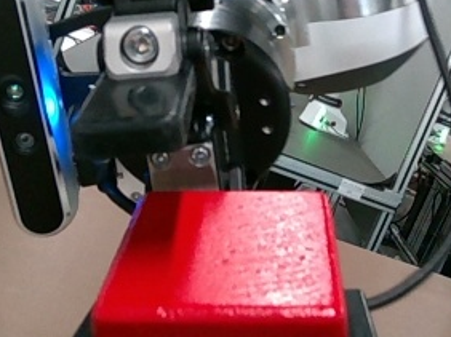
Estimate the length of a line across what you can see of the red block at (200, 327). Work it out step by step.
Real size ≈ 5.0 cm
Edges: (93, 327), (347, 327)
Size in the image = 347 − 93 = 254 px
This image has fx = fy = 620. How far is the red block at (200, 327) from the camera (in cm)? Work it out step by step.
Distance = focal length × real size / size in the image = 620 × 5.0 / 254 = 12.2 cm
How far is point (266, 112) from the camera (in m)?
0.26
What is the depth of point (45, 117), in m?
0.23
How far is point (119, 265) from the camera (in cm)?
13.6
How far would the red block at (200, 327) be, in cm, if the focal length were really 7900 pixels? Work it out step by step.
Distance = focal length × real size / size in the image = 7900 × 5.0 / 254 = 155.5 cm
